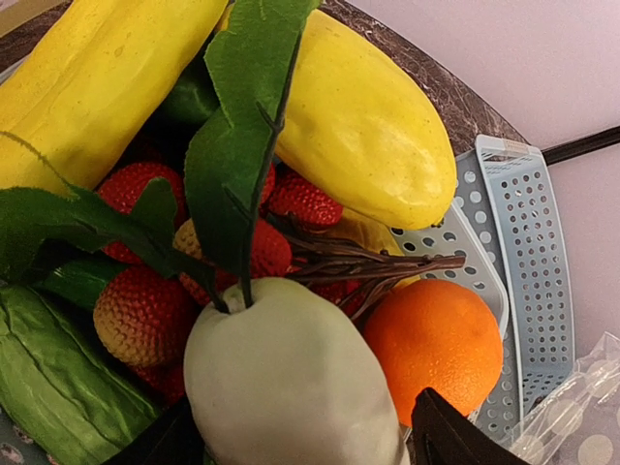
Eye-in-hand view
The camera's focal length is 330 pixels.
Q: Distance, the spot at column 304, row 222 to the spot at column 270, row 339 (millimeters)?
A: 79mm
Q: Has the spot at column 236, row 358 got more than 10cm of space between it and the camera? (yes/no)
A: no
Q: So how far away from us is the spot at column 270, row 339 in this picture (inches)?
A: 2.9in
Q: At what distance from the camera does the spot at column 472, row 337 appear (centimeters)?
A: 12.2cm
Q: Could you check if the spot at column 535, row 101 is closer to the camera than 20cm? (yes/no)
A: no
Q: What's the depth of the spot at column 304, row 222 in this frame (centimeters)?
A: 14.6cm
